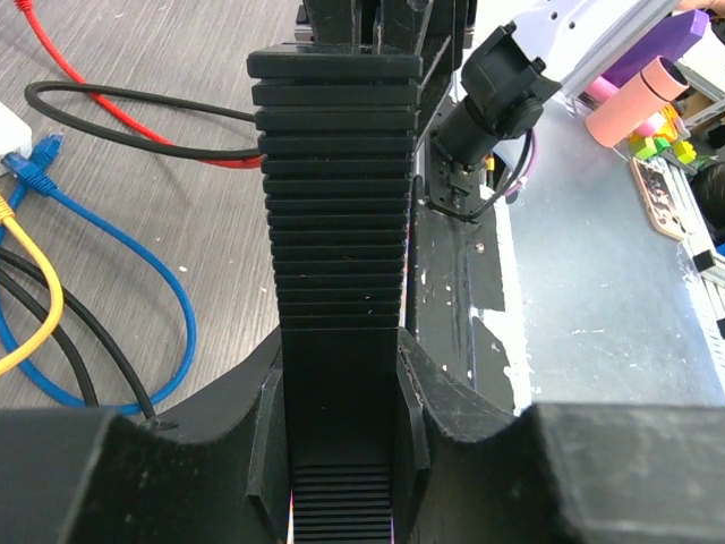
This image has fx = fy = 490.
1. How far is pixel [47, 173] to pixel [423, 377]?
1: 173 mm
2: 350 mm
2
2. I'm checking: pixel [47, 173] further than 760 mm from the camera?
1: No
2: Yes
1
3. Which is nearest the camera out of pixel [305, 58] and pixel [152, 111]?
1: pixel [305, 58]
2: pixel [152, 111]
1
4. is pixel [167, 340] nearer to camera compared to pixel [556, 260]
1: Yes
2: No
1
